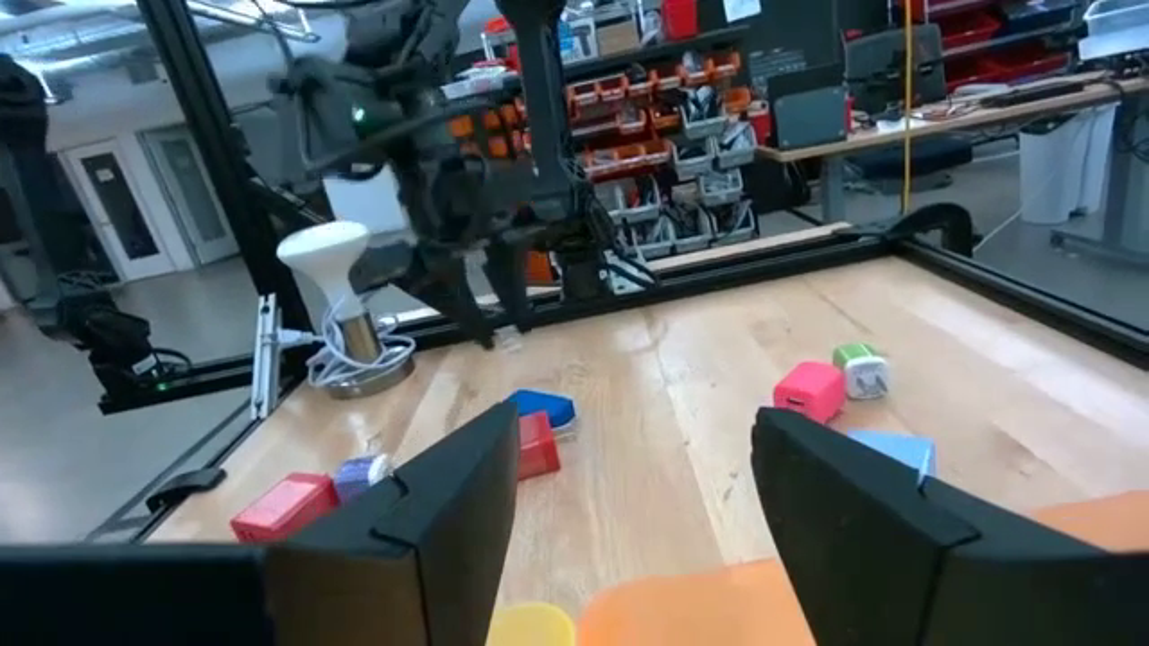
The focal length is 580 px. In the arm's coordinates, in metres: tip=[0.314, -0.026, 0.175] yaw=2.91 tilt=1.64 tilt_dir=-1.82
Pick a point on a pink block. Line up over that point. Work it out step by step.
Pink block: at (812, 388)
Where the gripper would land: below the image
Error right in the image ≈ 0.121 m
Error up in the image ≈ 0.254 m
Image right, in the arm's axes = (cos(yaw), sin(yaw)) = (cos(2.91), sin(2.91)) = (-0.973, 0.230)
Image up, in the arm's axes = (-sin(yaw), cos(yaw)) = (-0.230, -0.973)
Move = error right × image right + error up × image up = 0.121 × (-0.973, 0.230) + 0.254 × (-0.230, -0.973) = (-0.176, -0.219) m
New position = tip + move = (0.314, -0.026) + (-0.176, -0.219) = (0.138, -0.245) m
Distance to move = √((-0.176)² + (-0.219)²) = 0.281 m
Lined up already (within 0.02 m)? 0.281 ≥ 0.02, so no
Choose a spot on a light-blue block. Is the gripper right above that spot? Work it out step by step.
Light-blue block: at (920, 451)
Where the gripper would land: below the image
Error right in the image ≈ 0.147 m
Error up in the image ≈ 0.175 m
Image right, in the arm's axes = (cos(yaw), sin(yaw)) = (cos(2.91), sin(2.91)) = (-0.973, 0.230)
Image up, in the arm's axes = (-sin(yaw), cos(yaw)) = (-0.230, -0.973)
Move = error right × image right + error up × image up = 0.147 × (-0.973, 0.230) + 0.175 × (-0.230, -0.973) = (-0.183, -0.136) m
New position = tip + move = (0.314, -0.026) + (-0.183, -0.136) = (0.131, -0.162) m
Distance to move = √((-0.183)² + (-0.136)²) = 0.228 m
Lined up (within 0.02 m)? 0.228 ≥ 0.02, so no
